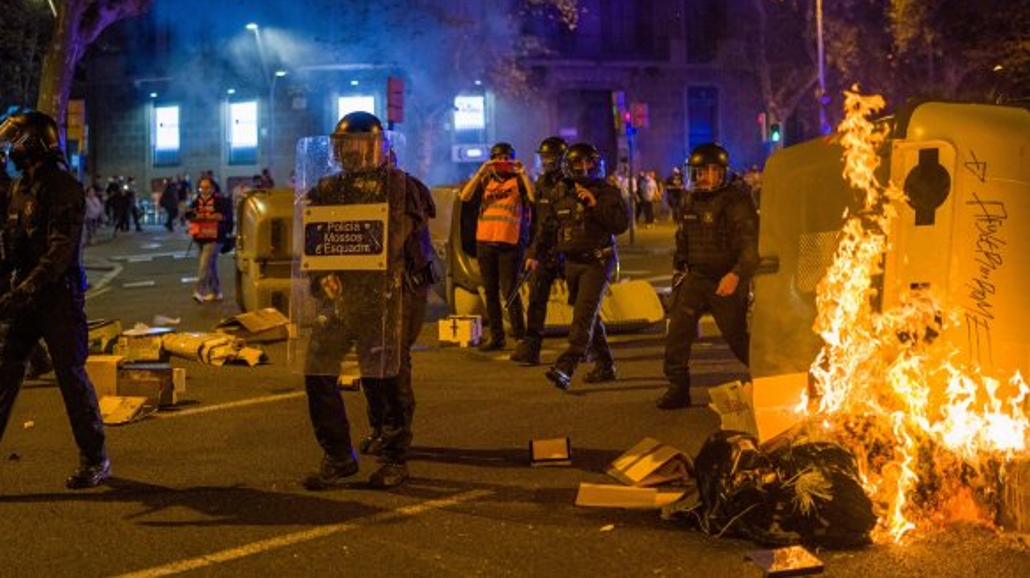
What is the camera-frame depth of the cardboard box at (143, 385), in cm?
796.9
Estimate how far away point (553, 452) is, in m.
6.188
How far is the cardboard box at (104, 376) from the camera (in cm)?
789.8
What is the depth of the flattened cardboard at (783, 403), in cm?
559.4
